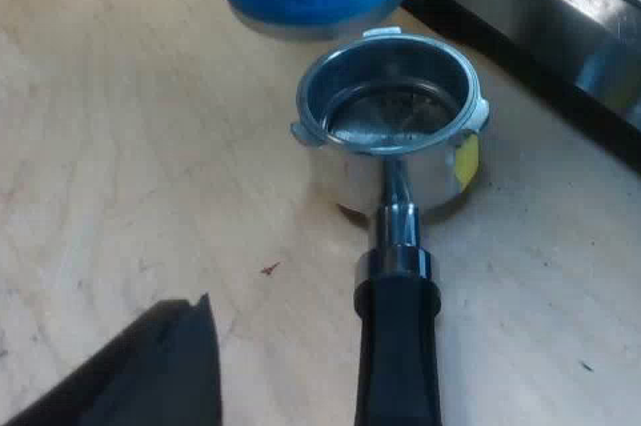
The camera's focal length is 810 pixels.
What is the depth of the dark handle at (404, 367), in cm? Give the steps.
Actual span ≈ 2.1 cm
Edges: (360, 367), (436, 367)
Apparent span = 436 − 360 = 76 px
Distance = focal length × actual span ÷ apparent span = 810 × 2.1 ÷ 76 = 22.4 cm
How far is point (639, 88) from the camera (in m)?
0.27
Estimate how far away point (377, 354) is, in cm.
22.1
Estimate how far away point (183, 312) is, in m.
0.10
